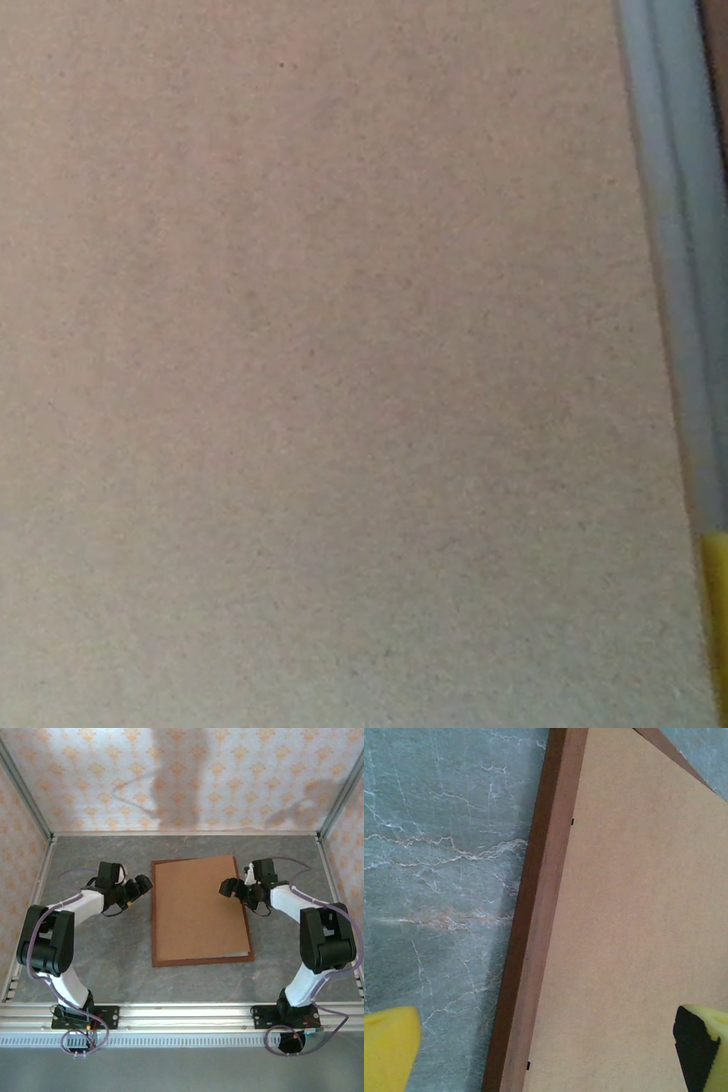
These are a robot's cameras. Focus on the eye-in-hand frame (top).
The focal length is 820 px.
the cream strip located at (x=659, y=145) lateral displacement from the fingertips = 1.9 inches right
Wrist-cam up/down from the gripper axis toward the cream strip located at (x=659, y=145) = up
